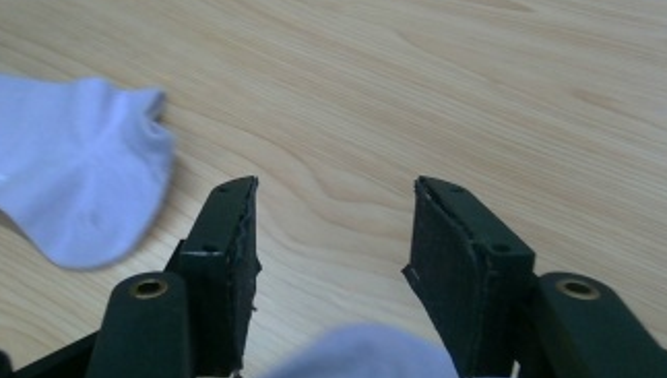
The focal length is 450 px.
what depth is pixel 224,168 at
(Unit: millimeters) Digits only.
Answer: 197
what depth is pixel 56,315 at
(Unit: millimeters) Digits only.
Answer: 161
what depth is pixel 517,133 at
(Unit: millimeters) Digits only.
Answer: 204
